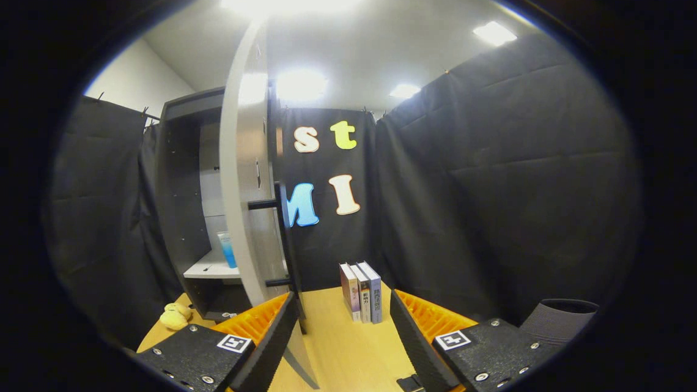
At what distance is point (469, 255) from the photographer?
0.761 meters

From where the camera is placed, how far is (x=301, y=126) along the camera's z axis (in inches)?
53.19

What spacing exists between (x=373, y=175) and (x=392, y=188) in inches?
8.68

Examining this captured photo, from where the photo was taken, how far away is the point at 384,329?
535mm

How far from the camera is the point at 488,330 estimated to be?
0.184 feet

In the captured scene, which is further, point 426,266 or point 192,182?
point 426,266

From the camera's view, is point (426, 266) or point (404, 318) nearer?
point (404, 318)

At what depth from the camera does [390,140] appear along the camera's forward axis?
1338mm

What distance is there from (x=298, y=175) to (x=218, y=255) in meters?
0.798

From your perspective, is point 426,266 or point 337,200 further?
point 337,200

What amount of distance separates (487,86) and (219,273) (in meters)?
1.258

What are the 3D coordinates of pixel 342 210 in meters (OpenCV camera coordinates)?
(-0.043, 0.107, 1.333)

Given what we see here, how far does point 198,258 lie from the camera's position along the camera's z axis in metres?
0.548

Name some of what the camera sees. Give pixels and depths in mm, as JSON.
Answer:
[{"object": "wooden tabletop", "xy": [341, 348], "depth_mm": 450}, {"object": "blue cup", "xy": [228, 250], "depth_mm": 516}]

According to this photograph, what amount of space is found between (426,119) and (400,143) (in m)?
0.300

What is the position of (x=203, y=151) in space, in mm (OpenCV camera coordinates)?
(-606, -225, 664)

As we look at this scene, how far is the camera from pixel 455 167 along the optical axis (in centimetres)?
82.5

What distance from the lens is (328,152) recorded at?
4.562 feet
